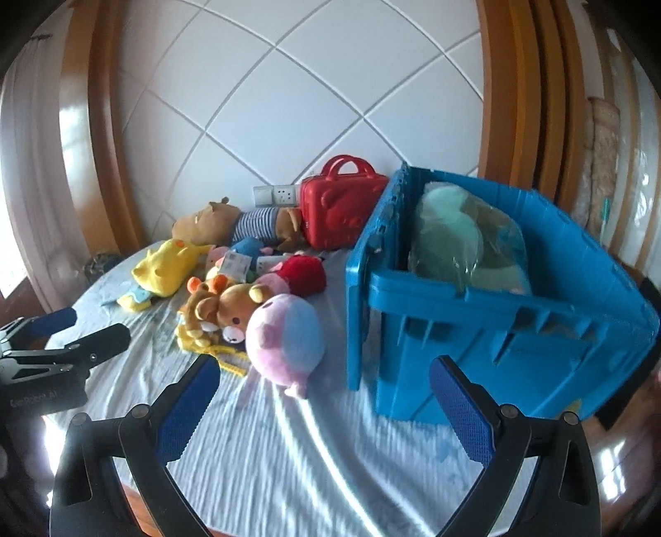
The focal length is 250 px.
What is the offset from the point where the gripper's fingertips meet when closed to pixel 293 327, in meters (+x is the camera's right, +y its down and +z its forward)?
(-0.047, 0.029, 0.234)

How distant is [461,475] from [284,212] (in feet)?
2.633

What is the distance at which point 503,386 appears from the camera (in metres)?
0.232

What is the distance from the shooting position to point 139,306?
582mm

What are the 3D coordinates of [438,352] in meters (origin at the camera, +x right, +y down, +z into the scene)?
(0.112, 0.069, 0.228)

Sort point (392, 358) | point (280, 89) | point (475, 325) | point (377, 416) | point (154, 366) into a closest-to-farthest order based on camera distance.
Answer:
point (475, 325) < point (392, 358) < point (377, 416) < point (154, 366) < point (280, 89)

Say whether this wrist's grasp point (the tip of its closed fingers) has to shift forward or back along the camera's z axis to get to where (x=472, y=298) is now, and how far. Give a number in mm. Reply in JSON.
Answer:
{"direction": "forward", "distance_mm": 41}

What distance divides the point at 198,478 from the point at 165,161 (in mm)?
1111

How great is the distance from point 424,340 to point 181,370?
473 mm

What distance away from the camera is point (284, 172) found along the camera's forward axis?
0.875 meters

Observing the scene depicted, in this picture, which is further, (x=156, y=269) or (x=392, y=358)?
(x=156, y=269)

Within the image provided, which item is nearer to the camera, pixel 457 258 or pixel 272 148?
pixel 457 258

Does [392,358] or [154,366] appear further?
[154,366]

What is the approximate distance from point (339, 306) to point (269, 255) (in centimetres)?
26.6

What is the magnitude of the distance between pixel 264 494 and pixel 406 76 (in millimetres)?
1134

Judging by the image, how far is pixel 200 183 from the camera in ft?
2.972

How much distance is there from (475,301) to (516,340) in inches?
2.53

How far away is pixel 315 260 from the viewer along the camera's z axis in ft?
2.050

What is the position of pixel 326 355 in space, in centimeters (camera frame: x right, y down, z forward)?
(0.2, 14.3, 48.4)

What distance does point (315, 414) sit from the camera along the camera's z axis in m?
0.378

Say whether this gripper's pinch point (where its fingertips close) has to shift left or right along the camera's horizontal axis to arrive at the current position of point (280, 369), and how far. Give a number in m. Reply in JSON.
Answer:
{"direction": "left", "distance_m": 0.068}

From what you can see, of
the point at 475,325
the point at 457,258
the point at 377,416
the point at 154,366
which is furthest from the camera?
the point at 154,366

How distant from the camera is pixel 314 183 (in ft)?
2.299

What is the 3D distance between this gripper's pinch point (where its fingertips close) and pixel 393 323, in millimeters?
113

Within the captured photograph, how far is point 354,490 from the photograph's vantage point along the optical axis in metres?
0.269

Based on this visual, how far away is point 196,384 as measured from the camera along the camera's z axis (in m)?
0.085

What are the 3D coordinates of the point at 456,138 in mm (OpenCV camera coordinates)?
(480, -523, 733)
